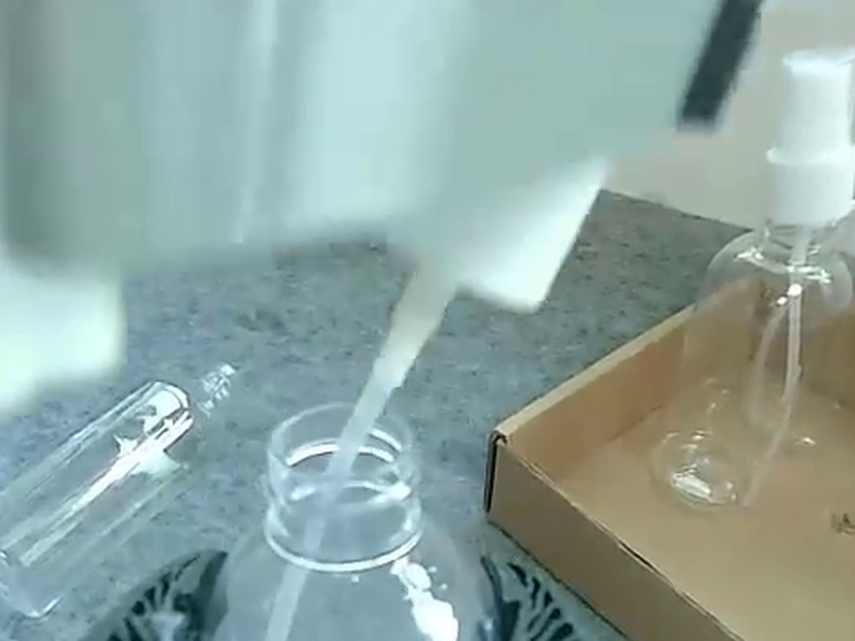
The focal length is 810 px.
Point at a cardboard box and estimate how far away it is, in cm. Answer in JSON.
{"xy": [787, 609], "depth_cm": 25.5}
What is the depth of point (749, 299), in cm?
24.0
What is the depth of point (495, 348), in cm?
35.6
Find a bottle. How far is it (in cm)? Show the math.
Location: (776, 290)
Edges: (717, 507), (842, 48)
Size in pixels = √((842 - 717)² + (507 - 48)²) = 476 px
Physical size ≈ 14.9 cm
Depth = focal length × physical size / size in pixels = 810 × 14.9 / 476 = 25.4 cm
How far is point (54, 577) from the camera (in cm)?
27.3
